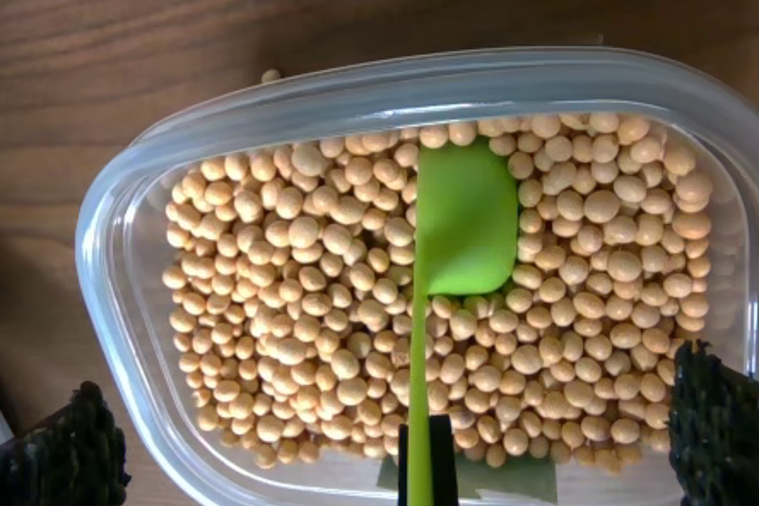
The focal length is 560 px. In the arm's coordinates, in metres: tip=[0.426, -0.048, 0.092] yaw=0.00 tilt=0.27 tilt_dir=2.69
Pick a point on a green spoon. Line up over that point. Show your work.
Green spoon: pixel (469, 205)
Where the gripper would land: (423, 300)
Offset right in the picture ≈ 0.010 m
Offset up in the picture ≈ 0.026 m
Picture right, in the arm's axes = (cos(yaw), sin(yaw)) = (cos(0.00), sin(0.00)) = (1.000, 0.000)
Picture up, in the arm's axes = (-sin(yaw), cos(yaw)) = (0.000, 1.000)
Move = offset right × picture right + offset up × picture up = 0.010 × (1.000, 0.000) + 0.026 × (0.000, 1.000) = (0.010, 0.026) m
New position = tip + move = (0.426, -0.048) + (0.010, 0.026) = (0.436, -0.022) m
Distance to move = √(0.010² + 0.026²) = 0.028 m
Lined up to begin with (within 0.02 m)? 0.028 ≥ 0.02, so no
